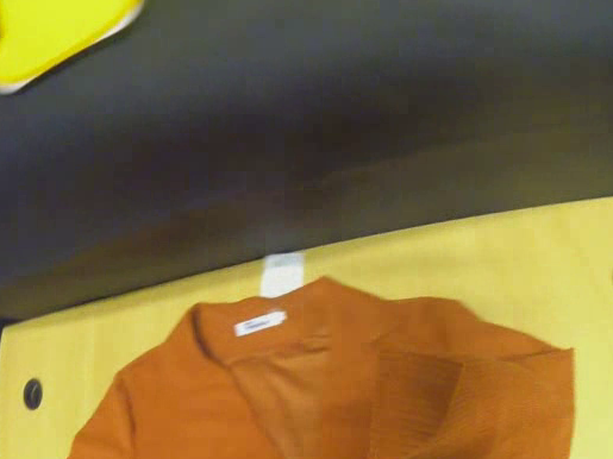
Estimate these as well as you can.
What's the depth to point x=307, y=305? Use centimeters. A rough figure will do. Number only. 39
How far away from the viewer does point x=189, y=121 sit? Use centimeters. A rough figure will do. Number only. 27
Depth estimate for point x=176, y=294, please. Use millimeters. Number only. 462
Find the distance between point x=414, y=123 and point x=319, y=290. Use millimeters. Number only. 213
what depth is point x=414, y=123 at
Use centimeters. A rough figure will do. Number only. 31
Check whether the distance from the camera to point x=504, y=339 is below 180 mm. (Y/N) N.
